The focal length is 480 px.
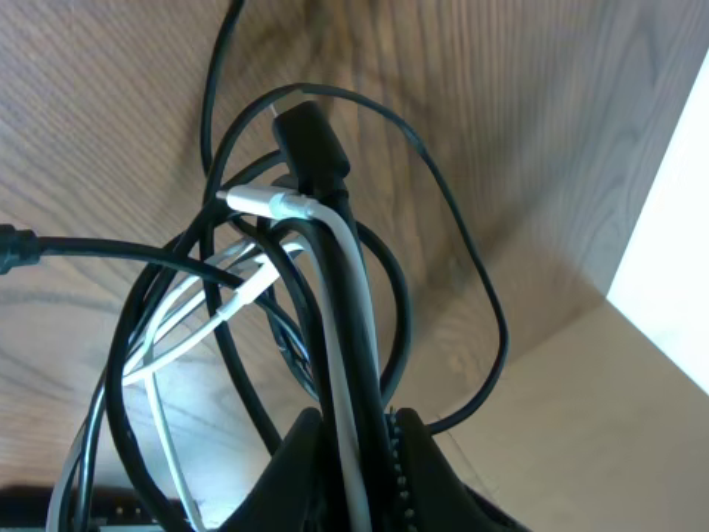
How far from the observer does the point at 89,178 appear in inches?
9.25

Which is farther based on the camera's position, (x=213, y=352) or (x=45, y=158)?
(x=213, y=352)

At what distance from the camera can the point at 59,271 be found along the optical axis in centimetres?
26.5

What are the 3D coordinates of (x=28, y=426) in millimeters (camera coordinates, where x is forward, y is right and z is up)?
(348, -236, -116)

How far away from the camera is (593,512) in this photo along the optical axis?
0.80 m

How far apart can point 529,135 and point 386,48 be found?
0.604 feet

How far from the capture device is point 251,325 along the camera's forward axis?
0.40 meters

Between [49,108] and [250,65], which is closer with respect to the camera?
[49,108]

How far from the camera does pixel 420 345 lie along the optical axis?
0.62 m

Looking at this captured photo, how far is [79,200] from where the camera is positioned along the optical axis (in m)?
0.24

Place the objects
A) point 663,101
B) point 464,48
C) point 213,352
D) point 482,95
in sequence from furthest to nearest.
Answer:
point 663,101, point 213,352, point 482,95, point 464,48

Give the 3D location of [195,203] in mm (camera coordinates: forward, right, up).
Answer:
(278, -91, 36)

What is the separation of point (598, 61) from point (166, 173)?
0.33 metres

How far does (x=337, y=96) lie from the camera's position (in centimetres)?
26.8

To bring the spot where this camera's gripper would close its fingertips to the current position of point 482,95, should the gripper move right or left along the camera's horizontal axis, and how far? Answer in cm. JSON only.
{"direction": "right", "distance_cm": 8.8}

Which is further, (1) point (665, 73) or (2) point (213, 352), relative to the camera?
(1) point (665, 73)

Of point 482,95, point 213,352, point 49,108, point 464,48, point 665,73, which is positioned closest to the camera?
point 49,108

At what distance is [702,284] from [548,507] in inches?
17.72

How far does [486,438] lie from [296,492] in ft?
3.02

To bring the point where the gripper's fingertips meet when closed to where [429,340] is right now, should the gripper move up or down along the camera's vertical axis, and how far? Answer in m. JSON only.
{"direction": "down", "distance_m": 0.063}

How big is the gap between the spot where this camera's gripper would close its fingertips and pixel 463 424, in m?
0.89

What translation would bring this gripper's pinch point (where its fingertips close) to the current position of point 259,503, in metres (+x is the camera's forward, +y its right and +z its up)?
(-0.036, -0.012, 0.004)

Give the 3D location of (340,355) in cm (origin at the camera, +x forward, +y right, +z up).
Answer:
(8.0, -0.2, -1.5)

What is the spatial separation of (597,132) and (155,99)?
397mm

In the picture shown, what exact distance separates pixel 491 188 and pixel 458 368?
0.43 meters

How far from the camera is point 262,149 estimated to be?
0.27 m

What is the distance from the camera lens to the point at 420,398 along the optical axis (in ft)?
2.61
